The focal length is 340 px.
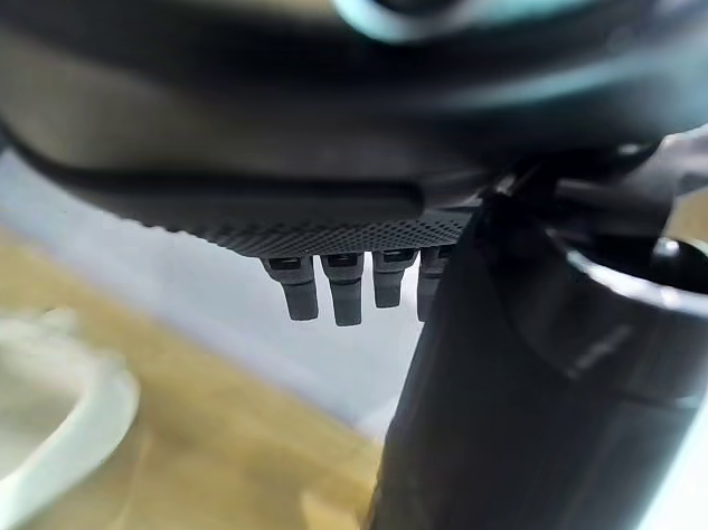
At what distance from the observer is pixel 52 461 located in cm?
16.4

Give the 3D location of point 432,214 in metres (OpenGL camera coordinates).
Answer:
(0.017, 0.011, -0.073)

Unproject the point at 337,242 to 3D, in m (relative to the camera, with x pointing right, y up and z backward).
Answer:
(-0.004, 0.006, -0.090)

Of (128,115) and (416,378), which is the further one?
(416,378)

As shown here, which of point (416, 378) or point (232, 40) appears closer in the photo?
point (232, 40)

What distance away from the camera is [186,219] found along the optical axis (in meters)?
0.067

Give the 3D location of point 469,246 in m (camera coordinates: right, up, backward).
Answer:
(0.021, 0.003, -0.062)

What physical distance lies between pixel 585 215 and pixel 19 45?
0.259ft

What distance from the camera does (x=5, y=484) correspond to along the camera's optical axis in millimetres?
146

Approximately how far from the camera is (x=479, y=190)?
0.201ft

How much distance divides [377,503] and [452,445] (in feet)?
0.128

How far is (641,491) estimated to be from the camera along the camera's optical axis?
53 millimetres

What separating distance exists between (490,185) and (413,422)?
0.052 metres

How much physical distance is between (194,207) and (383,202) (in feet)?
0.114

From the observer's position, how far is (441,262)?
11.6 cm

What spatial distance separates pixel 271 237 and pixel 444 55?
5.4 centimetres

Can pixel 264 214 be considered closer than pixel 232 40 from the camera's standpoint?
No

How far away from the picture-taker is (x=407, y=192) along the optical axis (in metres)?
0.062

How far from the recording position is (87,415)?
18.9cm

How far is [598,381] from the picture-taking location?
0.161 ft
